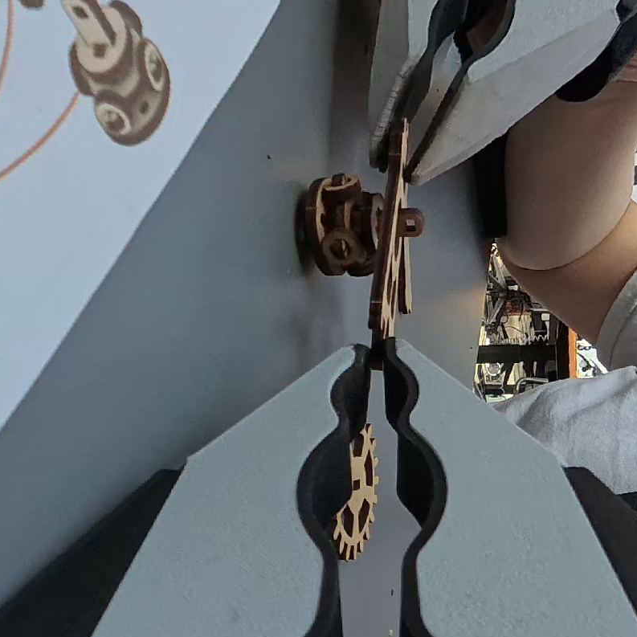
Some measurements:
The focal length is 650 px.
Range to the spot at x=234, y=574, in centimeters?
Looks like 7.7 centimeters.

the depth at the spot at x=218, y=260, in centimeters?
Estimated at 12.8 centimeters.

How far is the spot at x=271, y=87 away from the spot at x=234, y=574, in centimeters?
About 11.1 centimeters, straight-line.

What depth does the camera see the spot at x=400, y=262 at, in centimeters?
Somewhere near 17.7 centimeters.

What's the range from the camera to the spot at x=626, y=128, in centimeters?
The depth is 34.0 centimeters.

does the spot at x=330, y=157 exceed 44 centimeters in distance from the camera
no

